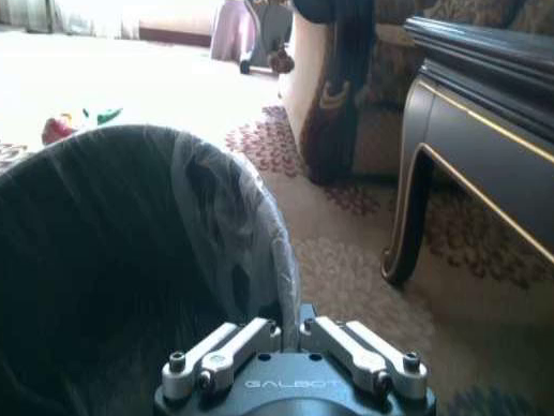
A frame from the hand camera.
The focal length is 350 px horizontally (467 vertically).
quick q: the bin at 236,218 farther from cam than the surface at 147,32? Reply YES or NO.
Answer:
NO
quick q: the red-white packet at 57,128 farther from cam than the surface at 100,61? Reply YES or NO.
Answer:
NO
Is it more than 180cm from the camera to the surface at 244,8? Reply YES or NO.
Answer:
YES
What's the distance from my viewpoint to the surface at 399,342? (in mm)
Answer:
790mm
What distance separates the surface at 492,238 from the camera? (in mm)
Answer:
1213mm
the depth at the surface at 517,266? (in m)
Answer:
1.097m
